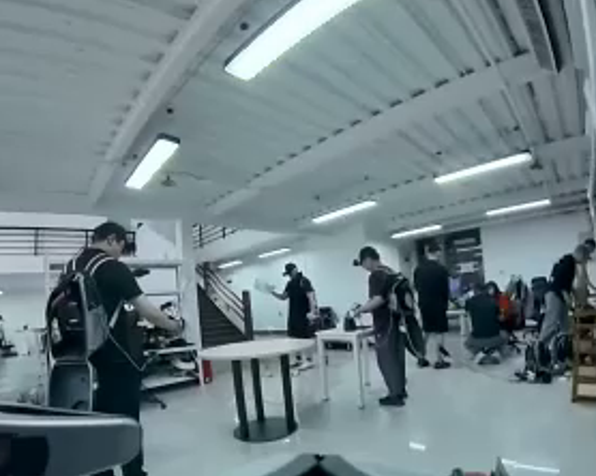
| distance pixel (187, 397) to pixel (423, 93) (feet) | 14 |
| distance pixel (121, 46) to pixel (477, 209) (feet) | 16 |
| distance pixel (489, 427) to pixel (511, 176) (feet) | 12 |
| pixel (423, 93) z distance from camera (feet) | 9 |
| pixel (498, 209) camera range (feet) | 15 |
